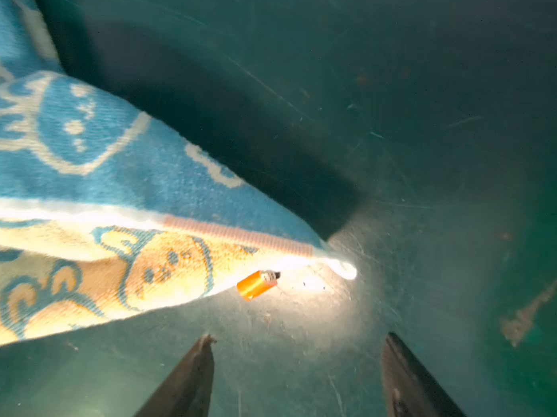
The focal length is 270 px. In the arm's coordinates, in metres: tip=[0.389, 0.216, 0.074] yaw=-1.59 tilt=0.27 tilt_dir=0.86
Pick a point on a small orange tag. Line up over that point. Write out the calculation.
Small orange tag: pixel (257, 284)
Going straight down, the gripper lands at: (310, 263)
Error right in the picture ≈ -0.027 m
Error up in the picture ≈ -0.007 m
Picture right, in the arm's axes = (cos(yaw), sin(yaw)) = (cos(-1.59), sin(-1.59)) = (-0.019, -1.000)
Picture up, in the arm's axes = (-sin(yaw), cos(yaw)) = (1.000, -0.019)
Move = error right × picture right + error up × picture up = -0.027 × (-0.019, -1.000) + (-0.007) × (1.000, -0.019) = (-0.006, 0.027) m
Target = tip + move = (0.389, 0.216) + (-0.006, 0.027) = (0.383, 0.243) m
Distance to move = √((-0.006)² + 0.027²) = 0.028 m
Lined up before the move (within 0.02 m)? 0.028 ≥ 0.02, so no
